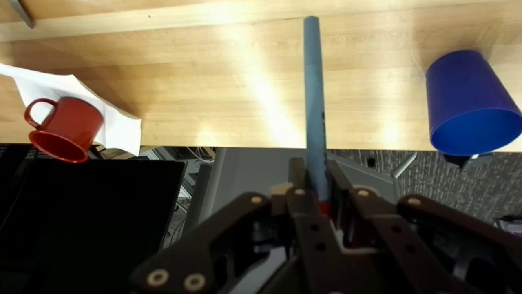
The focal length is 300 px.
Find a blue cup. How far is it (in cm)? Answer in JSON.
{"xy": [464, 90], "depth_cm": 29.8}
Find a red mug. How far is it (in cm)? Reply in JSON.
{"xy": [77, 123], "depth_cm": 49.0}
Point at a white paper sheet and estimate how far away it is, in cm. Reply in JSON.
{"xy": [122, 130], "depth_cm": 55.9}
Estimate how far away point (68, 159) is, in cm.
51.5
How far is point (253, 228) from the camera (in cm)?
11.1
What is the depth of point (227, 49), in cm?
38.1
